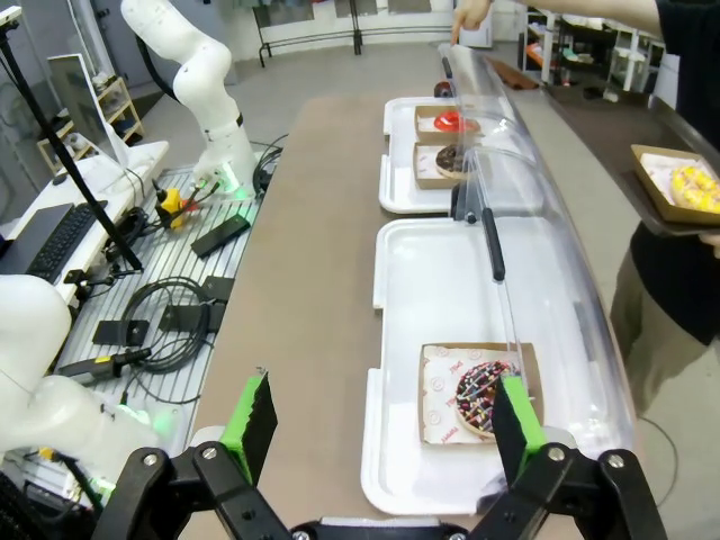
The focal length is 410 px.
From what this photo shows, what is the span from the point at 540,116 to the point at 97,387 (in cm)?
300.9

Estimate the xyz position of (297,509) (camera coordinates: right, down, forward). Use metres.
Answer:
(-0.074, 0.269, 0.421)

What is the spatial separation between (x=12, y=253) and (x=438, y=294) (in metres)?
1.282

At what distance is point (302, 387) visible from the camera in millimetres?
528

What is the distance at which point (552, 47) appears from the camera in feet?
8.606

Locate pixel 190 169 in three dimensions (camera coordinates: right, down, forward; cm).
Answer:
(-55.3, -35.6, 121.6)

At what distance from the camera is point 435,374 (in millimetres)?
495

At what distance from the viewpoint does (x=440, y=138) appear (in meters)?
0.849

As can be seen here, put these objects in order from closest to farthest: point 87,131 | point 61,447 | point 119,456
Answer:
point 61,447, point 119,456, point 87,131

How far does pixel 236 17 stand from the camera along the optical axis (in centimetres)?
357.4

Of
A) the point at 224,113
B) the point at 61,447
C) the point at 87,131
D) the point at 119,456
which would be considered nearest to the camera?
the point at 61,447

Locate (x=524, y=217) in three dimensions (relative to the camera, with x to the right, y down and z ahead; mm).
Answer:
(288, -107, 671)

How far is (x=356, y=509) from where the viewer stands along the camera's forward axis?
1.362ft

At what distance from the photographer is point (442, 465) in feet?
1.400

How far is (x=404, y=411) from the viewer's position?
48.0 cm

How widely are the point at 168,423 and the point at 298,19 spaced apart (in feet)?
14.169

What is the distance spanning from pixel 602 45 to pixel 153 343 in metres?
3.384

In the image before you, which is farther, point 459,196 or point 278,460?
point 459,196

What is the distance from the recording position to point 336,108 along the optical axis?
1053 mm

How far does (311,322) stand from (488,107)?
17.79 inches

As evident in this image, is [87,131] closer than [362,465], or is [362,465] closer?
[362,465]

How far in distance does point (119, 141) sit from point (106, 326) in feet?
1.820

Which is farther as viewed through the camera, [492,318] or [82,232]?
[82,232]
